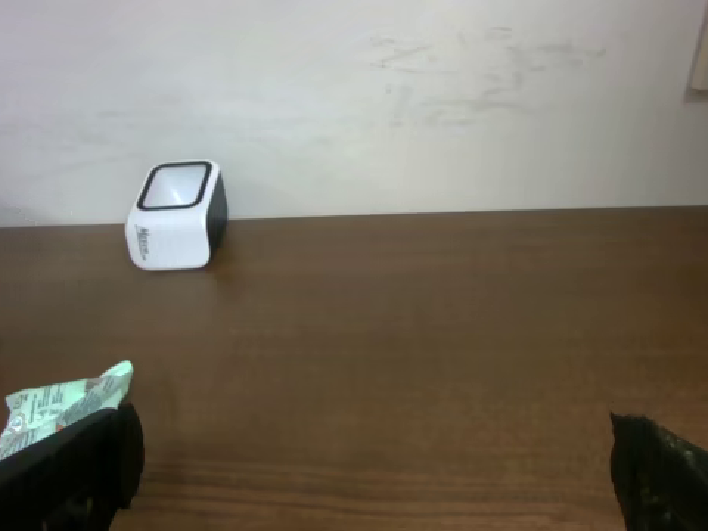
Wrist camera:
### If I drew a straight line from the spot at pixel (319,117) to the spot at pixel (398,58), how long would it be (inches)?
4.6 inches

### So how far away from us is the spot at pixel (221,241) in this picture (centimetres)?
60.1 centimetres

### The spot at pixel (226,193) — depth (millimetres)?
650 millimetres

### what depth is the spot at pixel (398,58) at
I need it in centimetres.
55.1 centimetres

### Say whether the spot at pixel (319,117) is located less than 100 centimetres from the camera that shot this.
yes

